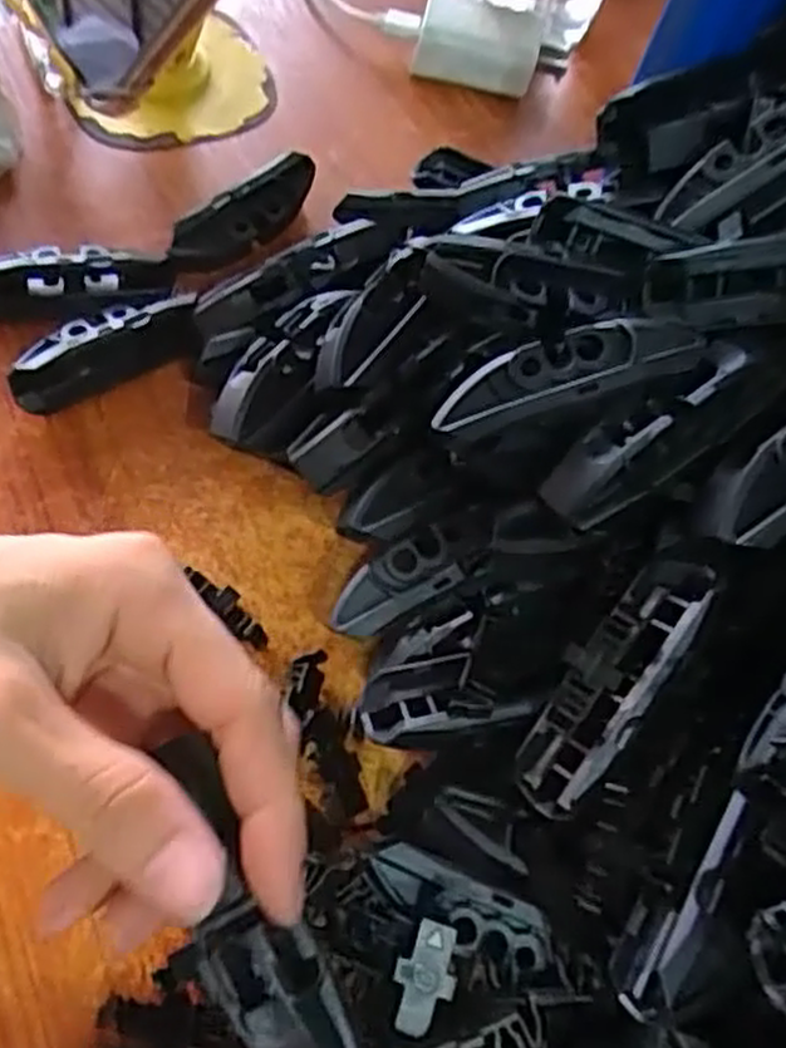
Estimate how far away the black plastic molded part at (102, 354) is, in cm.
32.3
